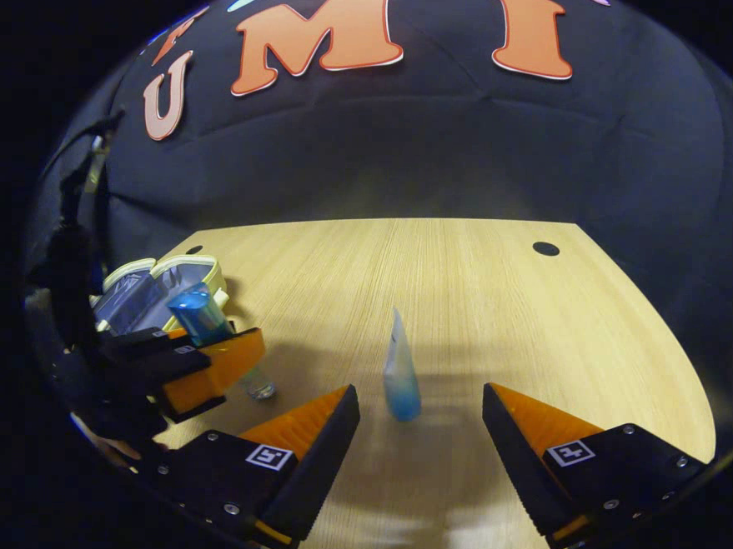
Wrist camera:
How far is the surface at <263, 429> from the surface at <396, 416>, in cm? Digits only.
14.2
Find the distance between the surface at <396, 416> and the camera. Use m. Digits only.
0.203
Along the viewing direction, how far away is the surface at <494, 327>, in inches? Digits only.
11.0
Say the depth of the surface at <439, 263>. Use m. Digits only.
0.411
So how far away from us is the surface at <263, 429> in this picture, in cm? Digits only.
9.8
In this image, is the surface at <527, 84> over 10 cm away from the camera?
Yes.
